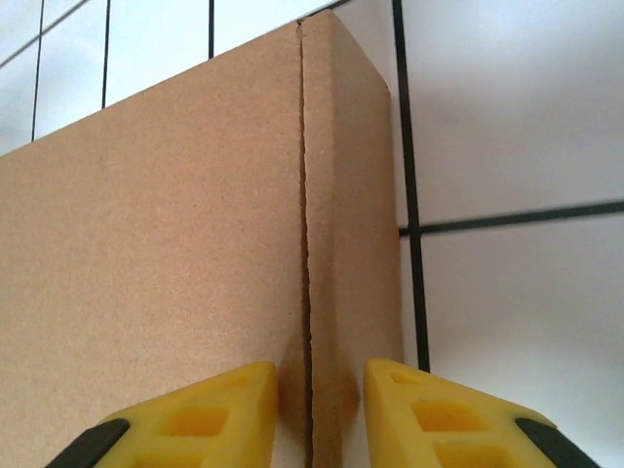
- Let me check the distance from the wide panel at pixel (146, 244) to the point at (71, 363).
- My estimate is 2.5 inches.
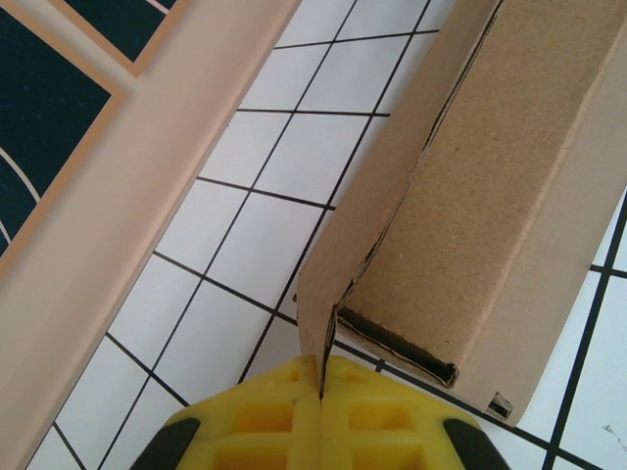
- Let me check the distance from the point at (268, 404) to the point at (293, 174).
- My estimate is 12.5 inches.
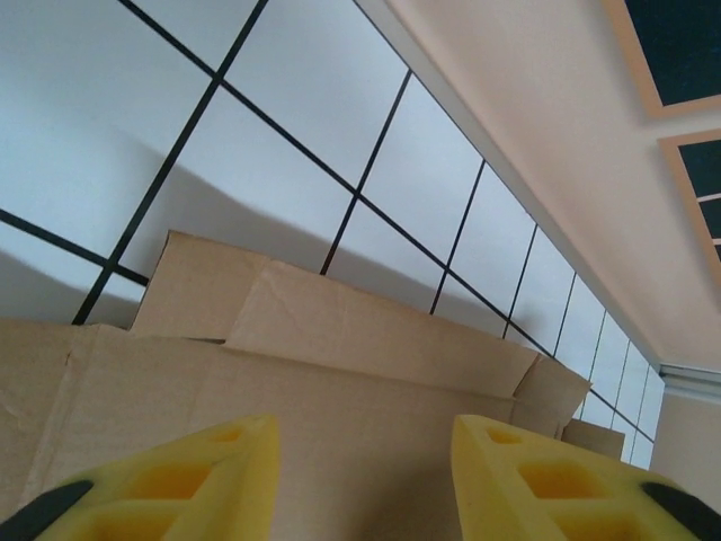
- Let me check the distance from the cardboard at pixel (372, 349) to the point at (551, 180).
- My estimate is 9.9 inches.
